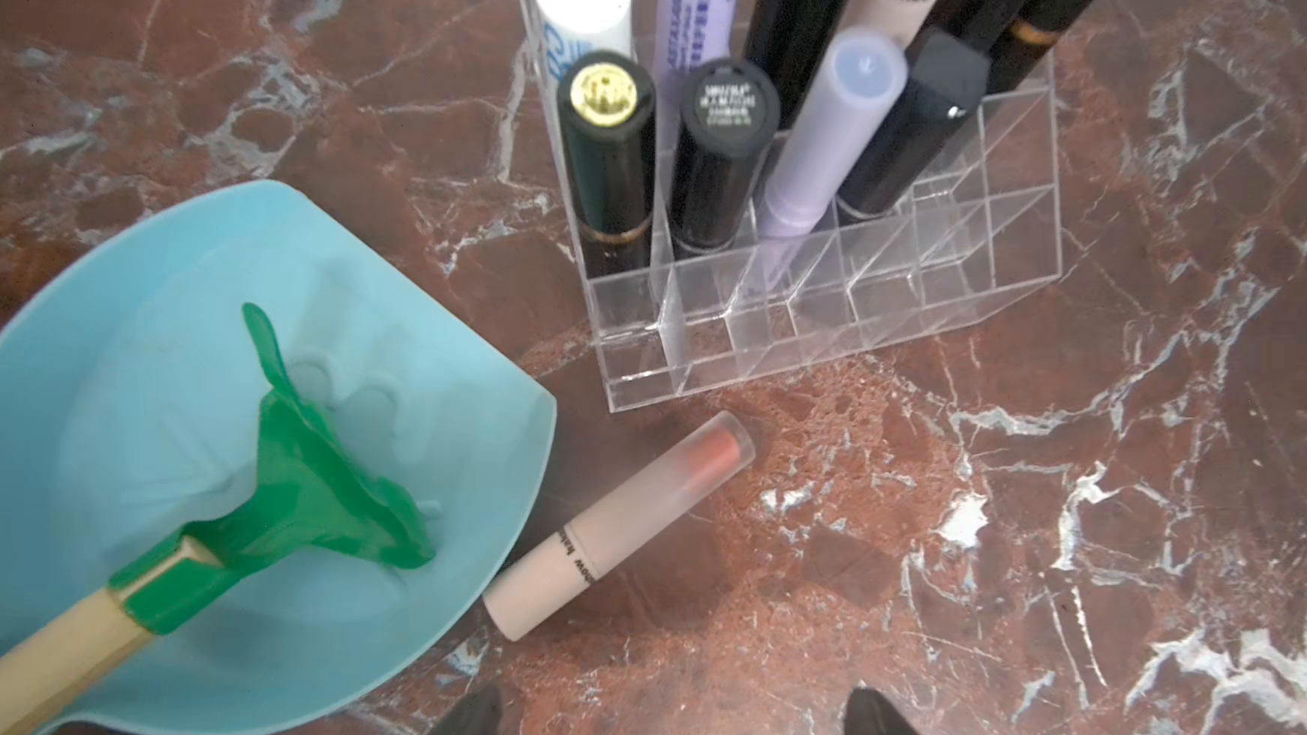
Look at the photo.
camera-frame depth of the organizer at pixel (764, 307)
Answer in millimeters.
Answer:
179 millimeters.
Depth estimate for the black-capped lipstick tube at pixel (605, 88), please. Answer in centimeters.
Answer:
9.4 centimeters.
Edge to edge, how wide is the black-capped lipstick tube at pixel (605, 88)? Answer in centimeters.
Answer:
1.8 centimeters.
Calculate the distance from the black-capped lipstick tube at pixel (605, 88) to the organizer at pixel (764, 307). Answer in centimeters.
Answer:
9.8 centimeters.
